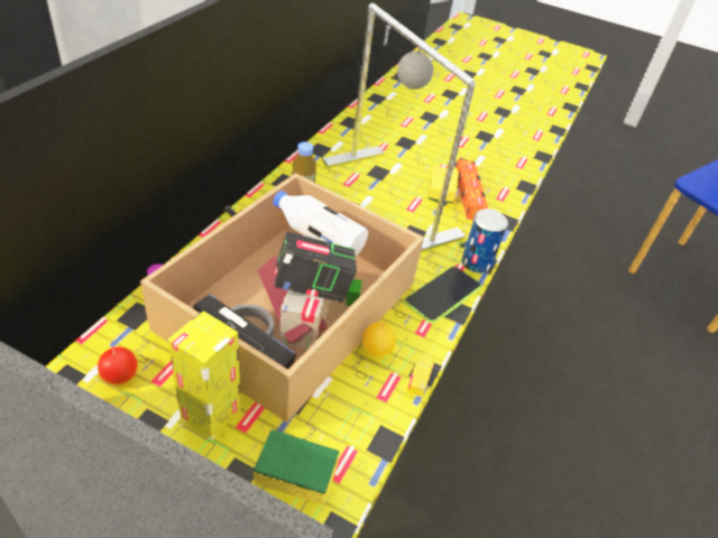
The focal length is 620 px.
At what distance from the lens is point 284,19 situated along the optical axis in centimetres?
146.1

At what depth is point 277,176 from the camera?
56.38 inches

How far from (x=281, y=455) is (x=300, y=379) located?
0.113 metres

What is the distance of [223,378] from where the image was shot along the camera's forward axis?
87.0cm

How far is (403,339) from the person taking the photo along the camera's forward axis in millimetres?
1118

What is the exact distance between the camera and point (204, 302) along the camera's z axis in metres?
1.024

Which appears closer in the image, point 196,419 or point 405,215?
point 196,419

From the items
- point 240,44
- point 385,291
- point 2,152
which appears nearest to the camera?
point 2,152

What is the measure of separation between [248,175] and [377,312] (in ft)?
2.195

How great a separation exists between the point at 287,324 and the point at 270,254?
0.787 feet

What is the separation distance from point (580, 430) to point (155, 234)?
1.480 meters

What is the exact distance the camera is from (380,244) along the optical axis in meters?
1.205

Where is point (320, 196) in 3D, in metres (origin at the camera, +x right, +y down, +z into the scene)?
(-0.077, -0.144, 1.228)

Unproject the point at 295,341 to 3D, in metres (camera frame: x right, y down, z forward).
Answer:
(-0.107, 0.122, 1.048)

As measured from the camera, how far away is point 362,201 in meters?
1.400

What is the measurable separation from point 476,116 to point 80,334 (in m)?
1.166

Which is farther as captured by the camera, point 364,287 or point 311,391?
point 364,287

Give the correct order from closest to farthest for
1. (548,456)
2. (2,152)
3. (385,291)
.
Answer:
(2,152) < (385,291) < (548,456)

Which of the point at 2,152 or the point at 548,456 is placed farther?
the point at 548,456

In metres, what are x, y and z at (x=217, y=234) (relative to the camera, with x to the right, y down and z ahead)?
(-0.251, -0.060, 1.093)

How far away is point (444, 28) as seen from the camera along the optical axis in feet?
7.129

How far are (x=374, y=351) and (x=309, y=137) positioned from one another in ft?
3.180

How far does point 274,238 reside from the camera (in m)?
1.272
